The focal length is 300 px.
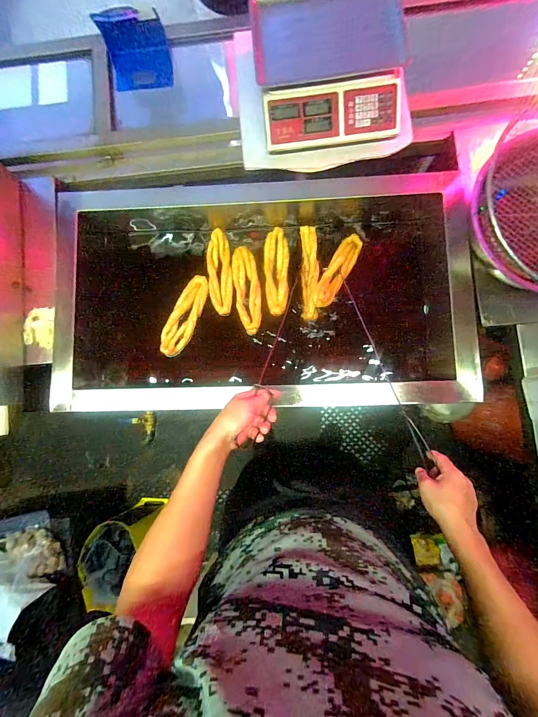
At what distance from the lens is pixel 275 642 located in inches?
9.17

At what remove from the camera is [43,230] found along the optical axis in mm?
783

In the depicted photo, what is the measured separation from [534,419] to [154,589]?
779mm

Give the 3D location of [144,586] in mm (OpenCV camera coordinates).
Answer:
(-150, 274, 361)

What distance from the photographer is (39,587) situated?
952 millimetres

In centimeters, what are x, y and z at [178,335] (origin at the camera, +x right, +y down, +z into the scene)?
(-23.5, -6.1, 78.1)

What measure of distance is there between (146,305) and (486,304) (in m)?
0.875

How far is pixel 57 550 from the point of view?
3.357 ft

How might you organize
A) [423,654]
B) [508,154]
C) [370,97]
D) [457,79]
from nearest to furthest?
[423,654]
[508,154]
[370,97]
[457,79]

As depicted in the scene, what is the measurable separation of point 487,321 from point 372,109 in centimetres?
54.1

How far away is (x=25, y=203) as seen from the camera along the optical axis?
2.424 feet

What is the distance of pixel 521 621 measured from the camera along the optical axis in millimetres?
365

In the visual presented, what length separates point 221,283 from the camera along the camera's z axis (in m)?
0.798

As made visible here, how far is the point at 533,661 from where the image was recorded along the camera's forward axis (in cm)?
34.2

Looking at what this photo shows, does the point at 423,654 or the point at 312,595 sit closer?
the point at 423,654

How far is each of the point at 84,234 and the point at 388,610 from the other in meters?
0.874

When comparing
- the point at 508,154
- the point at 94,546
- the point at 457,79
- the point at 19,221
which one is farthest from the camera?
the point at 457,79

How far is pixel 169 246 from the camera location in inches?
34.22

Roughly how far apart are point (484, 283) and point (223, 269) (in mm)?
623

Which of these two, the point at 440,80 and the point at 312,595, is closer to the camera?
the point at 312,595

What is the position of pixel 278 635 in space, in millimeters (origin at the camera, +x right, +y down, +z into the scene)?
(7, 221, 239)

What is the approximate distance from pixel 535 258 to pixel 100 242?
989 millimetres
